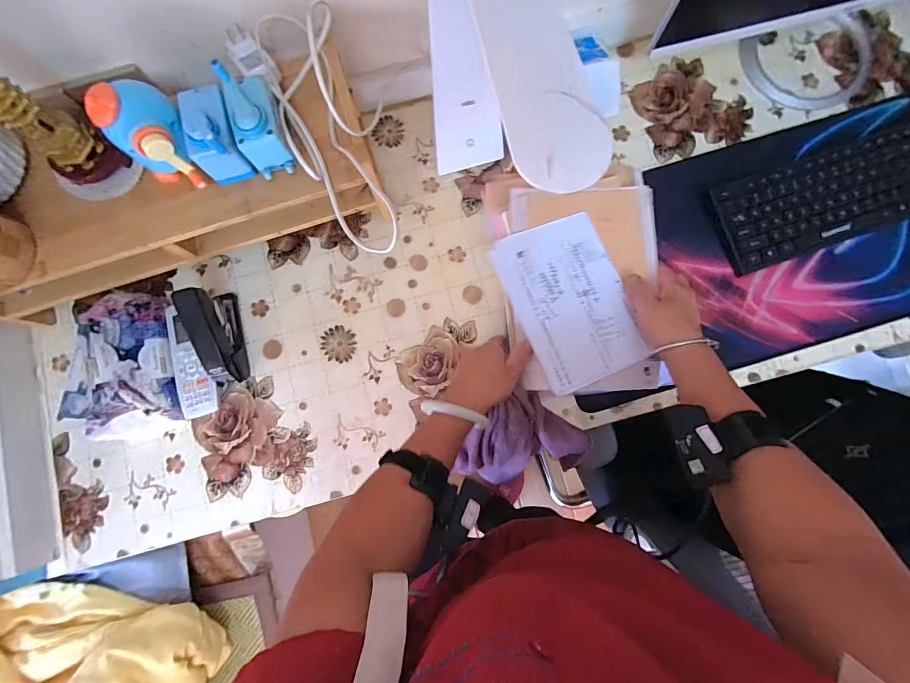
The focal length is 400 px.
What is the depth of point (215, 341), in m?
0.50
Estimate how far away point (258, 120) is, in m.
0.41
